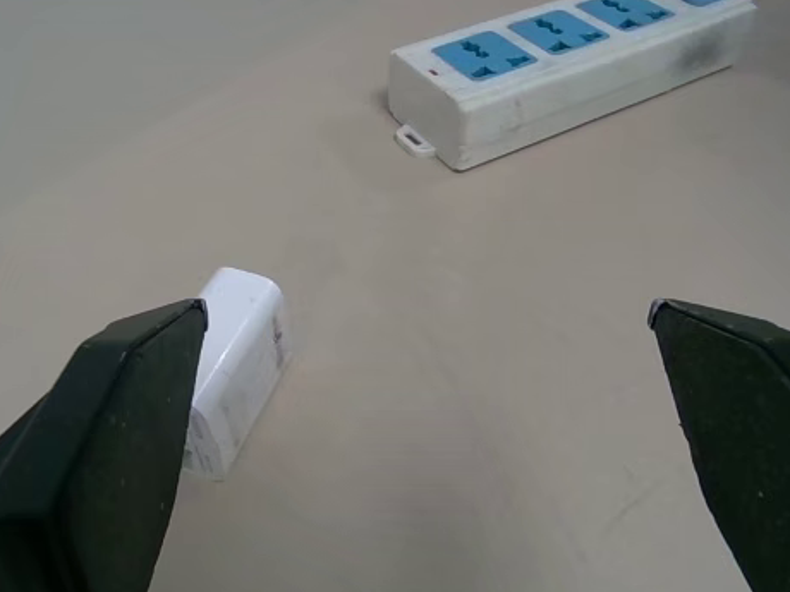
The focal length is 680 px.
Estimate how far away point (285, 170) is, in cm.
27.9
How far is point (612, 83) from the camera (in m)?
0.285
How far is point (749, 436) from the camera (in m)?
0.077
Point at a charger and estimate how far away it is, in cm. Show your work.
Pixel: (237, 369)
Edges: (228, 469), (248, 272)
Apparent size = √((248 − 228)² + (469 − 272)²) = 198 px
Actual size ≈ 5.4 cm
Depth = focal length × actual size ÷ apparent size = 680 × 5.4 ÷ 198 = 18.5 cm
